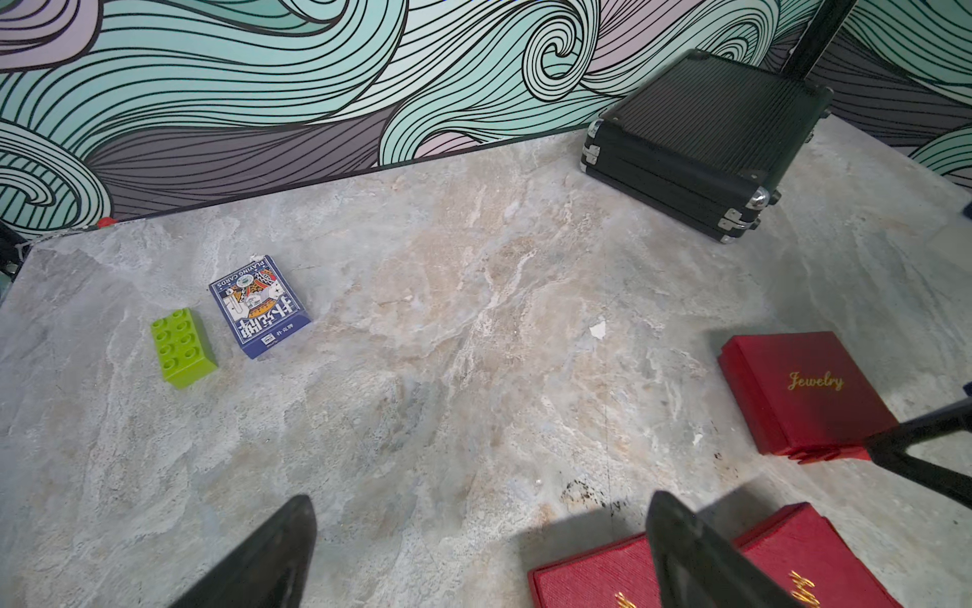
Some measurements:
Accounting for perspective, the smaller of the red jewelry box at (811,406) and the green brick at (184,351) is the green brick.
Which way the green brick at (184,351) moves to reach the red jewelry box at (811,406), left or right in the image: right.
